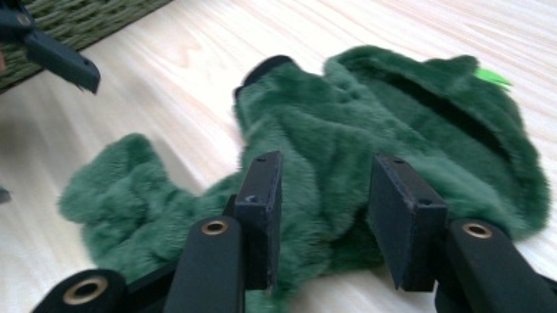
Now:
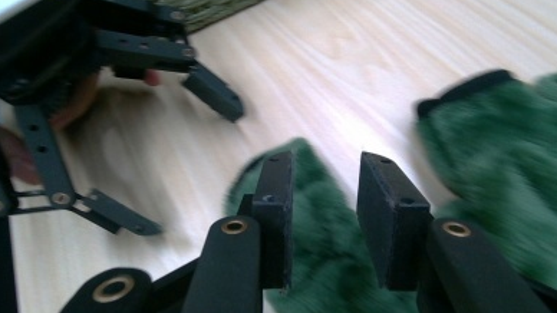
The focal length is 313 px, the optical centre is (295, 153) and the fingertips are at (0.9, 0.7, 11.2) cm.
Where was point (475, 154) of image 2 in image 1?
[256, 121]
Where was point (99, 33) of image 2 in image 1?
out of view
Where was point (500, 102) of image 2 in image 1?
[277, 80]
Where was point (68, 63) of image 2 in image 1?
out of view
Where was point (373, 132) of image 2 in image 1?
[211, 122]
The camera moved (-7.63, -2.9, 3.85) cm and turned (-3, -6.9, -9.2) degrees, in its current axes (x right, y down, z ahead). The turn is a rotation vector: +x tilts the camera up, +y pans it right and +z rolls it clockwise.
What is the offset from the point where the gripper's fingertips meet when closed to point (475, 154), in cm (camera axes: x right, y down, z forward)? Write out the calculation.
Match in image 1: (256, 121)
Lens distortion: small
Corrected for the turn = (256, 121) rotated by (3, 6.9, 9.2) degrees = (301, 102)
Parallax in x = 301 - 475 = -174 px
Pixels from centre = 301 - 295 = 6 px
Depth = (focal length * move right - pixels from centre * move ahead) / parallax = (313 * (-7.63) - 6 * 3.85) / (-174) = (-2388.19 - 23.1) / (-174) = -2411.29 / (-174) = 13.9 cm
Right of the camera = (x - centre x) * depth / focal length = (475 - 295) * 13.9 / 313 = 8.0 cm
Down from the camera = (y - centre y) * depth / focal length = (154 - 153) * 13.9 / 313 = 0.0 cm
From the fingertips = (right, down, depth) - fingertips = (8.0, 0.0, 13.9) - (0.9, 0.7, 11.2) = (7.1, -0.7, 2.7) cm
Would the fingertips close on that exact spot? no
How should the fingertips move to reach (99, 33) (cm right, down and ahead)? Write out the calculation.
Match in image 1: out of view, so can't triangulate
Estimated depth ~ 15.8 cm
Right of the camera = (x - centre x) * depth / focal length = (99 - 295) * 15.8 / 313 = -9.9 cm
Down from the camera = (y - centre y) * depth / focal length = (33 - 153) * 15.8 / 313 = -6.1 cm
From the fingertips = (right, down, depth) - fingertips = (-9.9, -6.1, 15.8) - (0.9, 0.7, 11.2) = (-10.8, -6.8, 4.6) cm
Would the fingertips close on that exact spot? no
